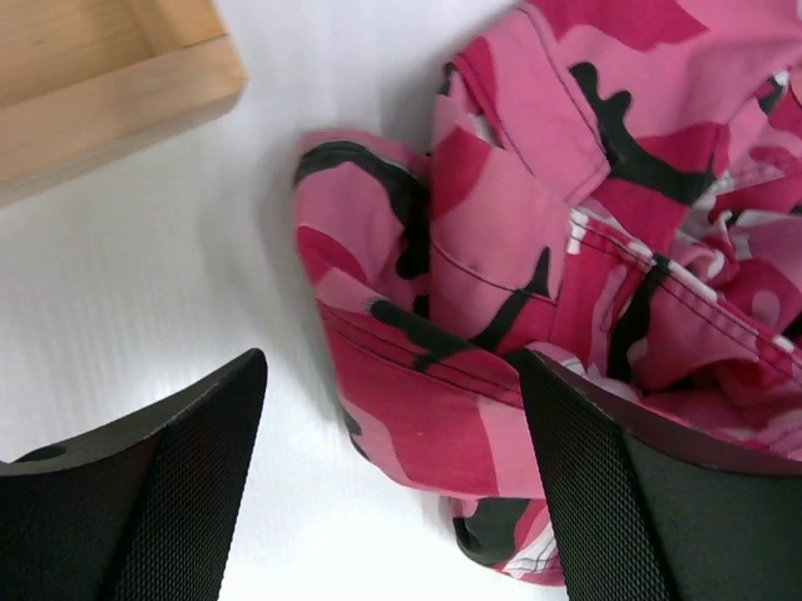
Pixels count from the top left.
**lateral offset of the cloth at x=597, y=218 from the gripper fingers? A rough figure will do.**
10 cm to the right.

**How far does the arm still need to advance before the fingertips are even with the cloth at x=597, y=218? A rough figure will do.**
The cloth at x=597, y=218: 10 cm.

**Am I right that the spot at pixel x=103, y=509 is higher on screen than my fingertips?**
No.

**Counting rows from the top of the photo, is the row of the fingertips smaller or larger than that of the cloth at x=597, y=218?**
The row number is larger for the fingertips.

